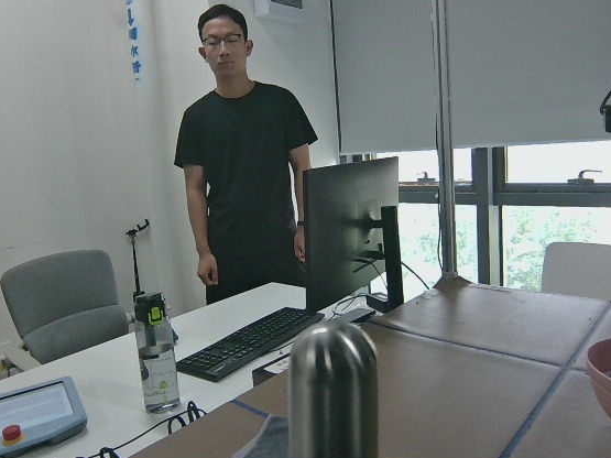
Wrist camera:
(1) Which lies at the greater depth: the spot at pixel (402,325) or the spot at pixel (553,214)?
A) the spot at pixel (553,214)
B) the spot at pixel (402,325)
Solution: A
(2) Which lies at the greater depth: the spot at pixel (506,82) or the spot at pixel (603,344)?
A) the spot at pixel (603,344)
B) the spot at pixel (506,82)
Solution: B
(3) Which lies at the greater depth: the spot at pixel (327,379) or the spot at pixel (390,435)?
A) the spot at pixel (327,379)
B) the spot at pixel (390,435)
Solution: B
